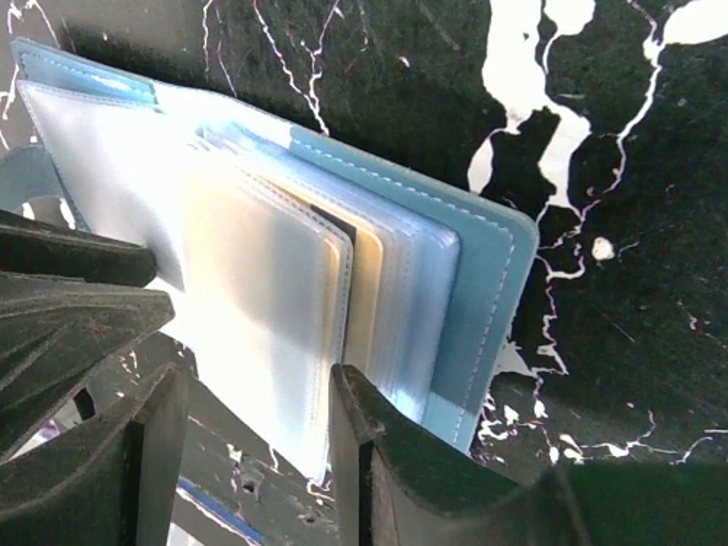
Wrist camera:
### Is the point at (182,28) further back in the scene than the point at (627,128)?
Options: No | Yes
Yes

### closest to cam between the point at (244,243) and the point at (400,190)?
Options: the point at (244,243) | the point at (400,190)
the point at (400,190)

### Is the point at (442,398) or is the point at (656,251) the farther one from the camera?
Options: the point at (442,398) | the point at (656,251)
the point at (442,398)

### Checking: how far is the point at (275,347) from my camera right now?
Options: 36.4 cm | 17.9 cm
17.9 cm

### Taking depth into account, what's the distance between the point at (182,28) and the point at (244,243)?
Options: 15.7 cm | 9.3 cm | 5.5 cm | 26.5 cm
5.5 cm

